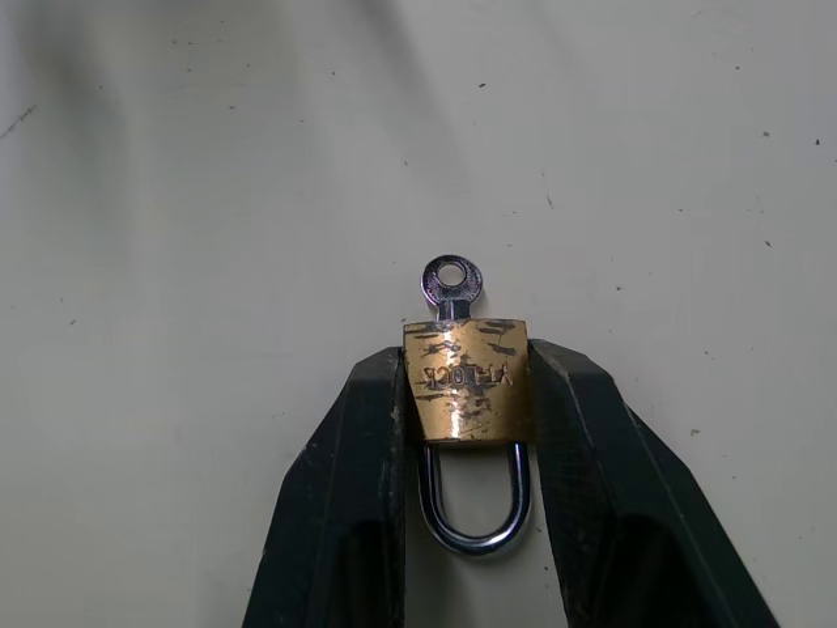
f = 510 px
The distance from the camera to the brass padlock at (466, 363) comes out to 95 mm.
The estimated length of the brass padlock at (466, 363) is 60 mm.
The real width of the brass padlock at (466, 363) is roughly 21 mm.
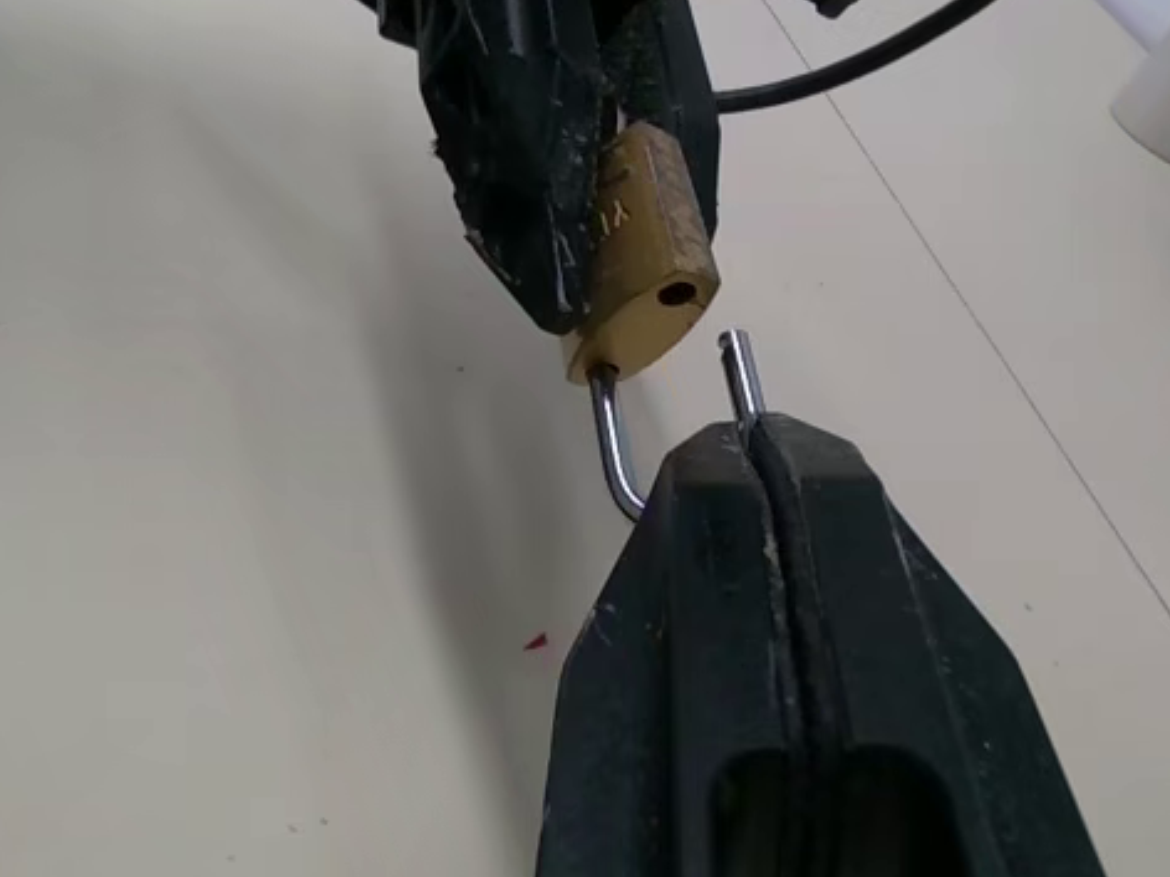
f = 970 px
The distance from the camera to the brass padlock comes out to 113 mm.
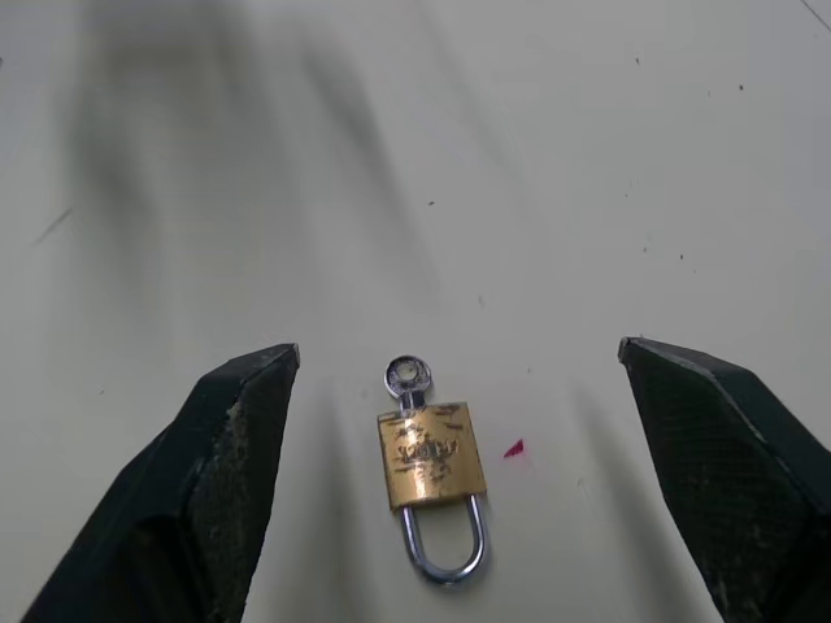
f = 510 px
The distance from the camera to the padlock comes out to 129 mm.
